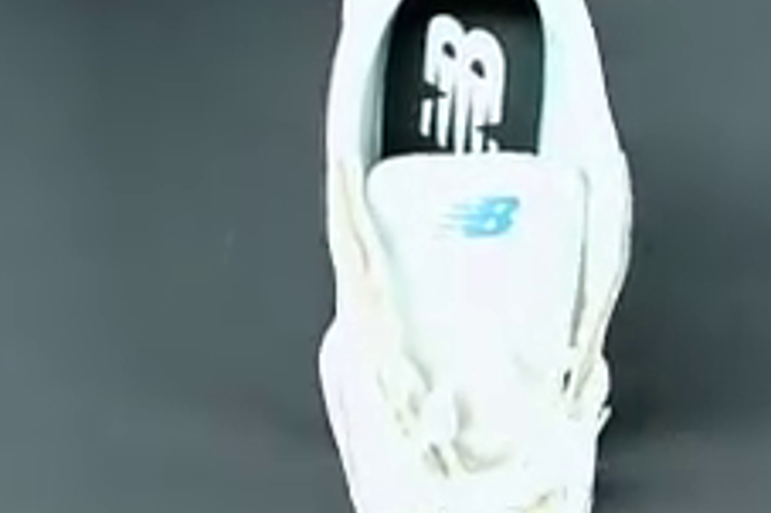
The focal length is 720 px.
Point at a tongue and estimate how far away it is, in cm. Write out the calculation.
Pixel: (480, 229)
Endpoints: (475, 154), (475, 450)
Apparent size = 450 - 154 = 296 px
Real size ~ 8.9 cm
Depth = focal length * real size / apparent size = 720 * 8.9 / 296 = 21.6 cm
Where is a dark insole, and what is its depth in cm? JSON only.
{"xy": [467, 42], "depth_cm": 25.2}
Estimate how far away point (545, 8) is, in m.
0.22
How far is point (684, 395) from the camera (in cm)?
31.9
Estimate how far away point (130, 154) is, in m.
0.29
